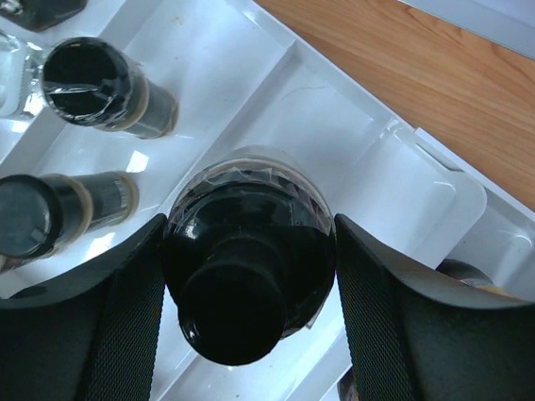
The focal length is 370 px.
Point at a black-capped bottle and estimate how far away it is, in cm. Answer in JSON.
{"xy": [249, 242], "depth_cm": 9.8}
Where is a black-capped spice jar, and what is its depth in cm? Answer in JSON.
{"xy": [29, 214], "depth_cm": 16.9}
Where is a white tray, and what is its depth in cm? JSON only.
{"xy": [249, 84], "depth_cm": 26.6}
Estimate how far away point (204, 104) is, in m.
0.268
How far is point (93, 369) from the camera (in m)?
0.072
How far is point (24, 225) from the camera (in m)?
0.169
